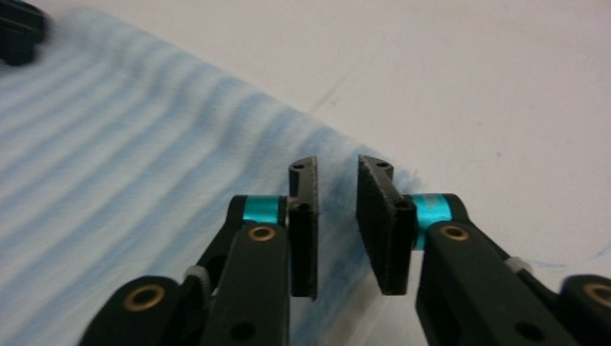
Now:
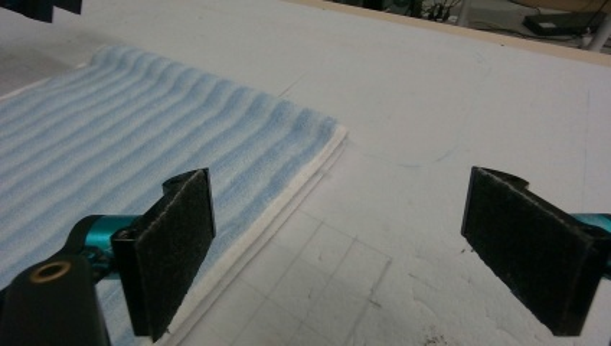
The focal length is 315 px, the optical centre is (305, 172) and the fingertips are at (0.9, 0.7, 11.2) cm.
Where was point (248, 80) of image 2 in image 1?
[264, 77]
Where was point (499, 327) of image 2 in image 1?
out of view
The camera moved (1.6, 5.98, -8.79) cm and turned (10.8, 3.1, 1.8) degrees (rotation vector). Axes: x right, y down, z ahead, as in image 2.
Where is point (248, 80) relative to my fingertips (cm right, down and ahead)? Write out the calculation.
In image 1: (264, 77)
Lens distortion: small
Without the rotation = (264, 77) rotated by (-10.8, -3.1, -1.8) degrees = (246, 140)
Parallax in y = 140 − 80 = 60 px
Pixels from centre = 140 − 172 = -32 px
Depth = (focal length × move down − pixels from centre × move ahead) ÷ parallax = (315 × 5.98 − (-32) × (-8.79)) ÷ 60 = (1883.7 − 281.28) ÷ 60 = 1602.42 ÷ 60 = 26.7 cm
Right of the camera = (x − centre x) × depth ÷ focal length = (248 − 305) × 26.7 ÷ 315 = -4.8 cm
Down from the camera = (y − centre y) × depth ÷ focal length = (80 − 172) × 26.7 ÷ 315 = -7.8 cm
Offset = (right, down, depth) − fingertips = (-4.8, -7.8, 26.7) − (0.9, 0.7, 11.2) = (-5.7, -8.5, 15.5) cm
If I closed now, would that point be between the fingertips? no
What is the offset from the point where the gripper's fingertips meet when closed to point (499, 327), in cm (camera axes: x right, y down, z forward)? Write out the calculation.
In image 1: out of view, so can't triangulate
Estimated depth ≈ 12.8 cm
Right of the camera ≈ 8.0 cm
Down from the camera ≈ 6.4 cm
Offset = (right, down, depth) − fingertips = (8.0, 6.4, 12.8) − (0.9, 0.7, 11.2) = (7.1, 5.7, 1.6) cm
If I closed now, would that point be between the fingertips? no
